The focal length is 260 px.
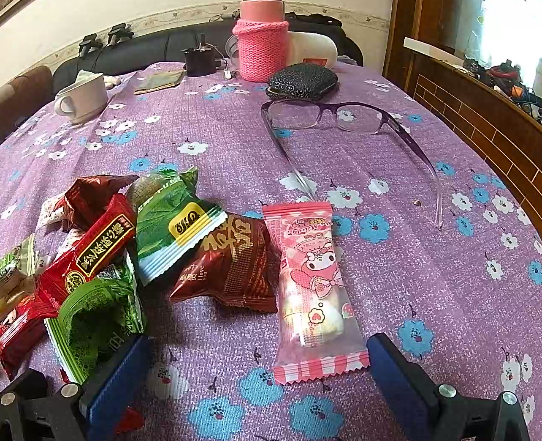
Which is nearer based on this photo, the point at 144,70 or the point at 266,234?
the point at 266,234

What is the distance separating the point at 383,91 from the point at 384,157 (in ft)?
0.778

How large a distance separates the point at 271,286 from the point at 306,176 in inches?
3.99

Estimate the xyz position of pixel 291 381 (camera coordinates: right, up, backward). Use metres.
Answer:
(0.009, -0.066, -0.092)

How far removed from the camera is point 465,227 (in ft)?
0.558

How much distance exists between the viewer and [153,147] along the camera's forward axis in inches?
8.91

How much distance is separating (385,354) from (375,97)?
0.376 meters

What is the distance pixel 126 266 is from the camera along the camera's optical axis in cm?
11.1

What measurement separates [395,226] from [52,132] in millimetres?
503

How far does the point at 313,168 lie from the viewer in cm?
20.4

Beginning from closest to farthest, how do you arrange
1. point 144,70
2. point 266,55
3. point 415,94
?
point 266,55
point 144,70
point 415,94

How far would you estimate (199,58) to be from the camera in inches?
16.39

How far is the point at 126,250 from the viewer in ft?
0.375

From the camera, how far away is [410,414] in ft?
0.188

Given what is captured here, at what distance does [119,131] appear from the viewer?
25.7 cm

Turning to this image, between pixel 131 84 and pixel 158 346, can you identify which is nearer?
pixel 158 346

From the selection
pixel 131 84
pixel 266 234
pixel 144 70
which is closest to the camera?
pixel 266 234

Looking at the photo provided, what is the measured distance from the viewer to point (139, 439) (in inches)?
2.70

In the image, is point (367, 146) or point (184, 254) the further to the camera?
point (367, 146)

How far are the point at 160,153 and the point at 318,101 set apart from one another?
0.681ft

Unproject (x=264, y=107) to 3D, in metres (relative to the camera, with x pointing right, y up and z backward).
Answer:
(-0.006, 0.109, -0.232)

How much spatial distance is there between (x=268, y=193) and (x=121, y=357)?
5.32 inches

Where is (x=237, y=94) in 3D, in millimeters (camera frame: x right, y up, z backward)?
(-43, 175, -324)
